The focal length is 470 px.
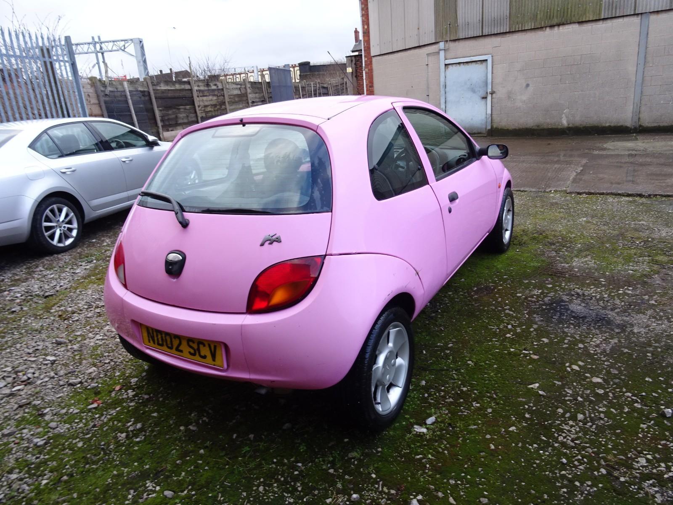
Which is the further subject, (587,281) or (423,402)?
(587,281)

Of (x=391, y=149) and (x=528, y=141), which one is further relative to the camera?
(x=528, y=141)

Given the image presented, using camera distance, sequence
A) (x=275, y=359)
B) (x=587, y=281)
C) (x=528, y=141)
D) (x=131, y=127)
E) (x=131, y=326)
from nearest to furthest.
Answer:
(x=275, y=359) → (x=131, y=326) → (x=587, y=281) → (x=131, y=127) → (x=528, y=141)

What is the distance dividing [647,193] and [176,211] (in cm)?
648

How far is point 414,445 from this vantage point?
7.74 feet

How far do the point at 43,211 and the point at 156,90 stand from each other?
31.5 feet

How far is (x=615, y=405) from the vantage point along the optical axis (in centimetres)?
254

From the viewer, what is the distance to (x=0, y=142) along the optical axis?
5.29 metres

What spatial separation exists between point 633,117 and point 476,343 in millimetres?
11484

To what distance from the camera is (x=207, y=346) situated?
2.19m

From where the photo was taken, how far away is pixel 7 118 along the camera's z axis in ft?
27.7

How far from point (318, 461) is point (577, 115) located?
13.0 metres

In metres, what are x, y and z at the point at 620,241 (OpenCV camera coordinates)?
(2.90, -0.11, 4.84)

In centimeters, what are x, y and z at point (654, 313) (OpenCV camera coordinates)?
(230, 44, 343)

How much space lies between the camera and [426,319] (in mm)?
3580

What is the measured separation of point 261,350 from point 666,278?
11.8 feet

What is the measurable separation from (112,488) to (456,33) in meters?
14.4

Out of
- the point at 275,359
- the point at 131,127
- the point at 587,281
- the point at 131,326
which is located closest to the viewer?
the point at 275,359

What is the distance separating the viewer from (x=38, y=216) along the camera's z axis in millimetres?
5270

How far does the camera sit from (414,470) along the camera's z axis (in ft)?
7.25

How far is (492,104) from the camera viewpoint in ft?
44.9

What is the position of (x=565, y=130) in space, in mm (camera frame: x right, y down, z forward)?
(6203, -3303, 12797)

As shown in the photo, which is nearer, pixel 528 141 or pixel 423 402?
pixel 423 402
